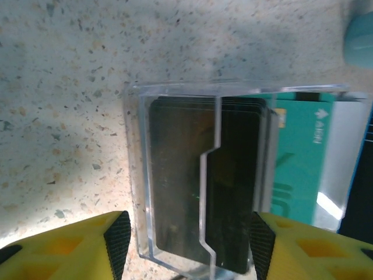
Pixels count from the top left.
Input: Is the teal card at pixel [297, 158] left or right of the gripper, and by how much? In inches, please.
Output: It's 2.4 in right.
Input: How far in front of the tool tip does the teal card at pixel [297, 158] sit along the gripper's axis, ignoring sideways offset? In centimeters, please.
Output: Roughly 4.4 cm.
